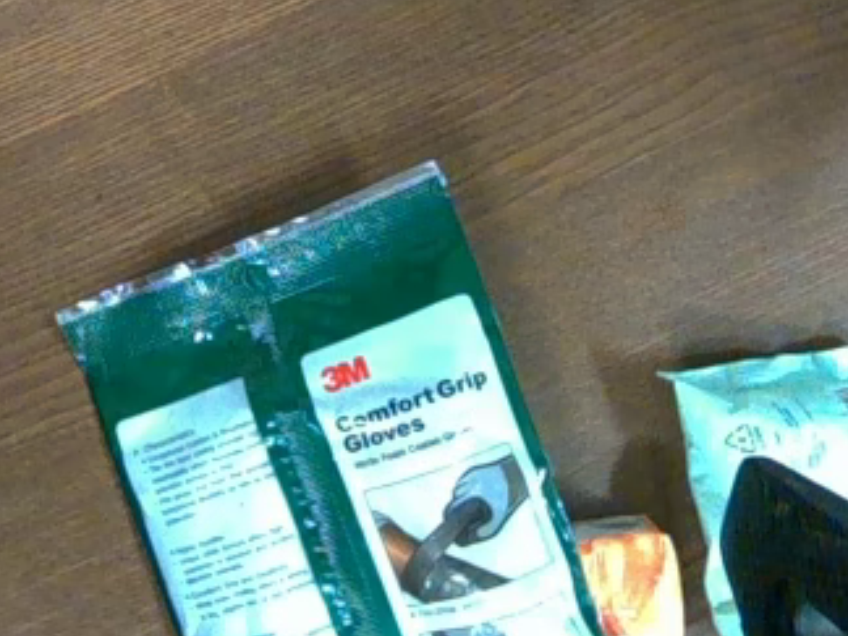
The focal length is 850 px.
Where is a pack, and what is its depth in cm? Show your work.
Pixel: (341, 488)
Opposite edges: (154, 557), (529, 417)
Apparent span = √((529 - 154)² + (557 - 417)²) = 400 px
True span ≈ 13.2 cm
Depth = focal length · true span / apparent span = 850 · 13.2 / 400 = 28.1 cm
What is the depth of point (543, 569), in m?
0.26
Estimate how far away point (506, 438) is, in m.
0.27
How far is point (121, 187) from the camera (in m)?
0.31
